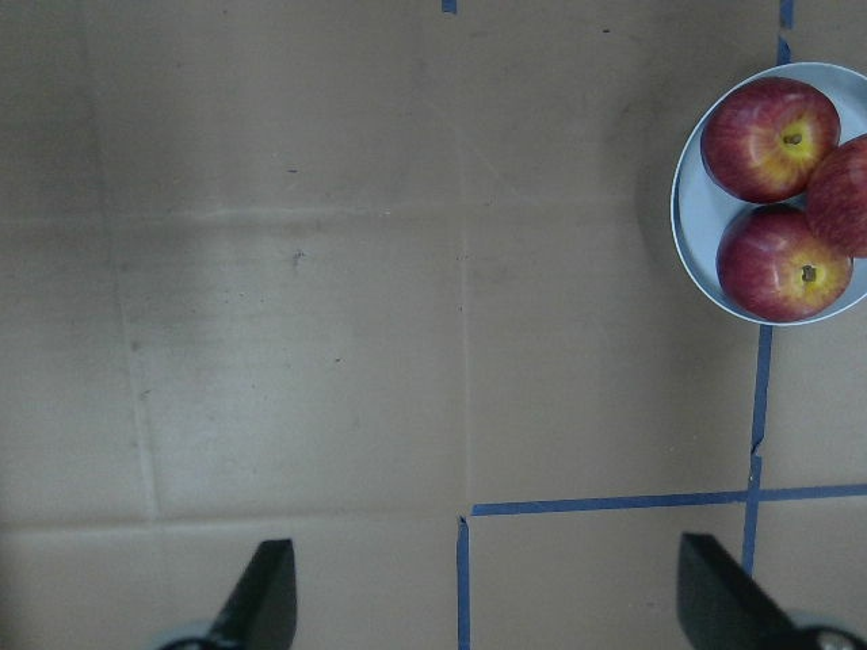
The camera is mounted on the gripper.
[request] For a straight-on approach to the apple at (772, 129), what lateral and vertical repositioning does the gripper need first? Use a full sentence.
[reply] Lining up the fingers on the apple at (772, 129) means moving them 193 mm to the right and 157 mm up.
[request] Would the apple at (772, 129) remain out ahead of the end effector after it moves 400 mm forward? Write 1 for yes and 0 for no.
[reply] 0
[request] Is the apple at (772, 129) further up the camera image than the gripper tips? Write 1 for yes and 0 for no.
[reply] 1.
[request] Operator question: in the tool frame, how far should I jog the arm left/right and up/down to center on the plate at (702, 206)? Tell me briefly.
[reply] Move 180 mm to the right and 116 mm up.
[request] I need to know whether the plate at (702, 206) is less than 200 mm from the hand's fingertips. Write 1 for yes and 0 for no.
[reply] 0
